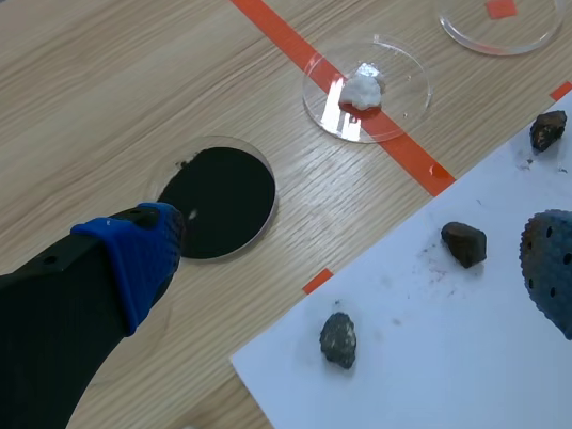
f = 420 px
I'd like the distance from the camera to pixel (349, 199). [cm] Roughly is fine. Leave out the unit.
27

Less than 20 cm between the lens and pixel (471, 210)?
no

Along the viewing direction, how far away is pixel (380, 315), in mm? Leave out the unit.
239

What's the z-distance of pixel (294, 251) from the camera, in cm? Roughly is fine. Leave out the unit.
26

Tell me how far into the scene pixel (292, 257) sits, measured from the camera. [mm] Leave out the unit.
260

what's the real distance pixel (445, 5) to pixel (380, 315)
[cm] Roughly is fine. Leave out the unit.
25

